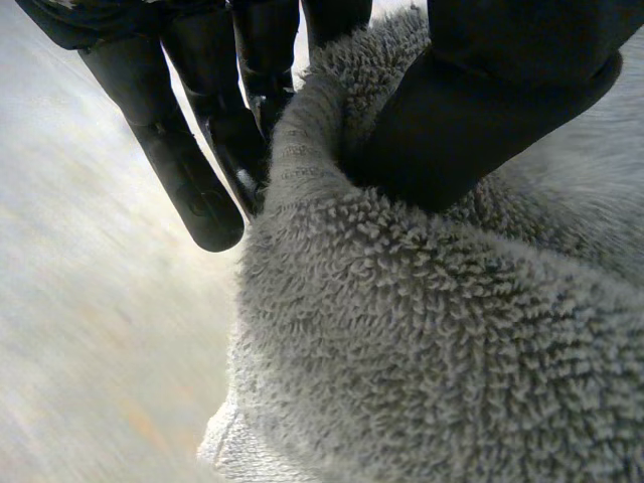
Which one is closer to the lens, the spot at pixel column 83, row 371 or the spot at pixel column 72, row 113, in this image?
the spot at pixel column 83, row 371
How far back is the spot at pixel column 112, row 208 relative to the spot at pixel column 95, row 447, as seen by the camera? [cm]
16.9 cm
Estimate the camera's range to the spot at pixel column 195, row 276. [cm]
62.5 cm
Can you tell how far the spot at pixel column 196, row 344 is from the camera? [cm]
57.6 cm
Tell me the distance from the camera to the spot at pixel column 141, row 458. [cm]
51.3 cm
